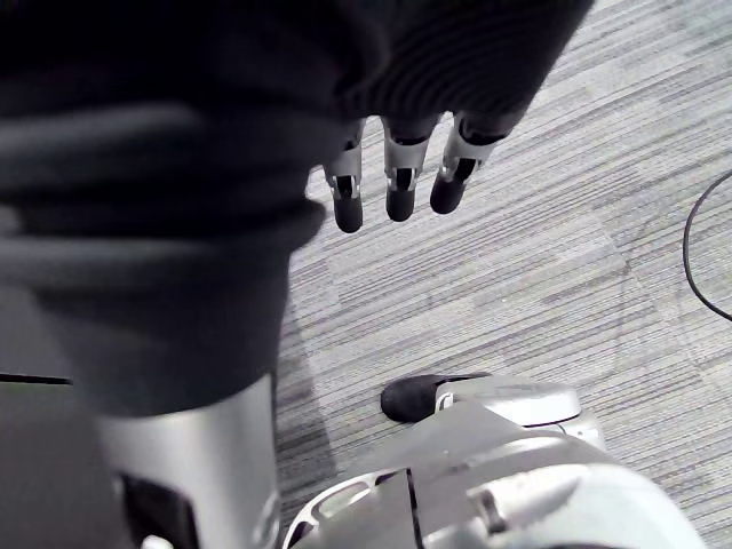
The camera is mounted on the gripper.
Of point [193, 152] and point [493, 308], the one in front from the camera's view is point [193, 152].
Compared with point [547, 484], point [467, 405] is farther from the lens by 20 centimetres.
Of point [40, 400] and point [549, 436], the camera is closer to point [549, 436].
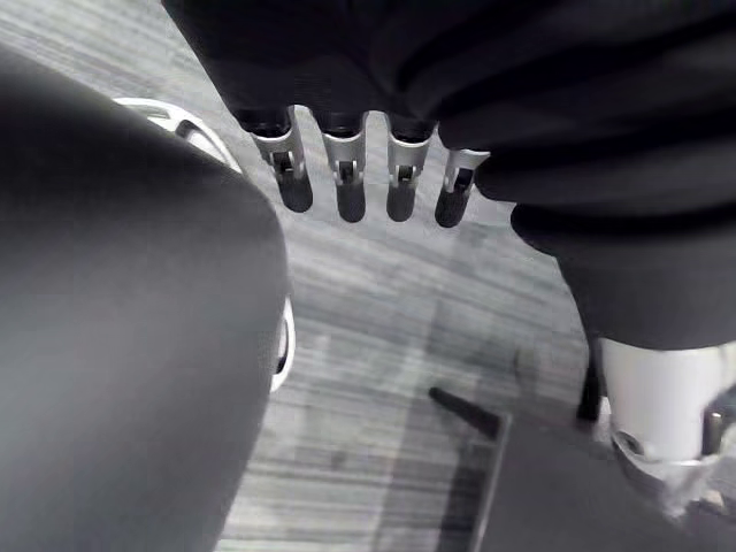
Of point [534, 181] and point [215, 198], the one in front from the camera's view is point [534, 181].
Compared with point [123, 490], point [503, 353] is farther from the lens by 71 centimetres.
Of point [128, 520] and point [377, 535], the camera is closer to point [128, 520].
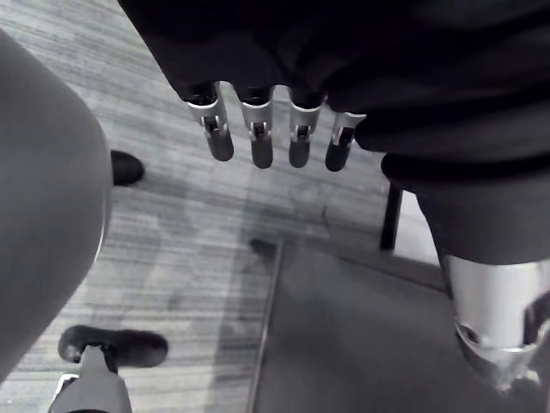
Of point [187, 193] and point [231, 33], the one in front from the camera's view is point [231, 33].
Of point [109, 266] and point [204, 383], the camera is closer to point [109, 266].
